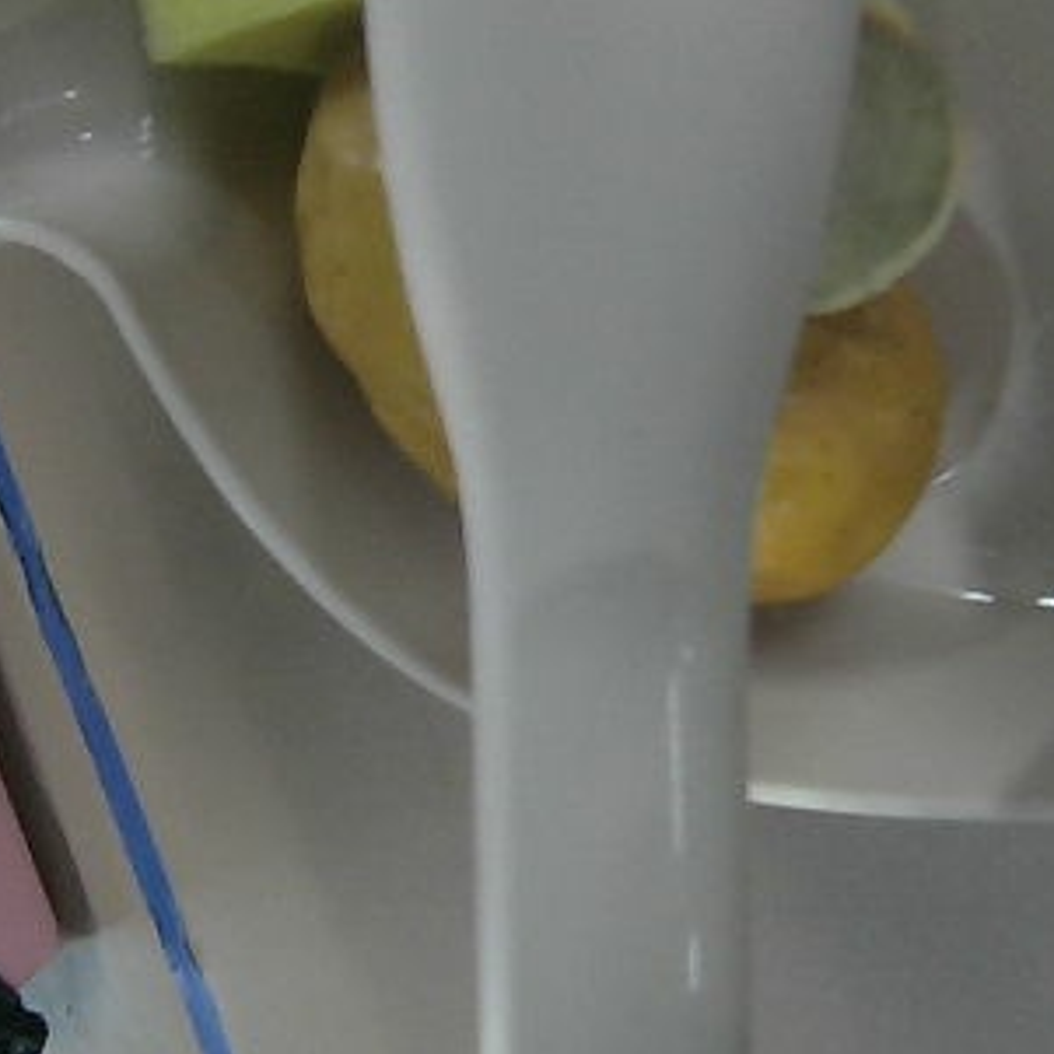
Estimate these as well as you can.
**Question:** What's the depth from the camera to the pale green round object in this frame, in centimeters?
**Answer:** About 17.7 centimetres.

